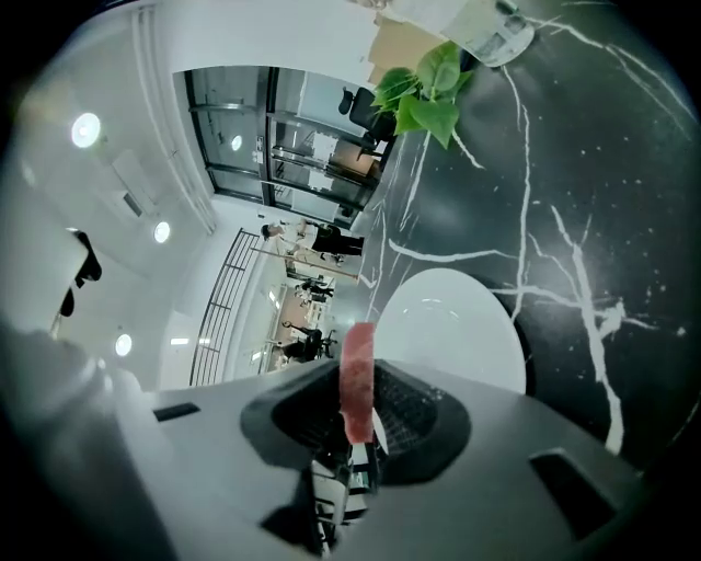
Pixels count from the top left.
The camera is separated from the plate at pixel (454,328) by 10 centimetres.
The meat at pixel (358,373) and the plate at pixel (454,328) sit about 7 centimetres from each other.
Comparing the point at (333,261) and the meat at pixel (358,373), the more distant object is the point at (333,261).
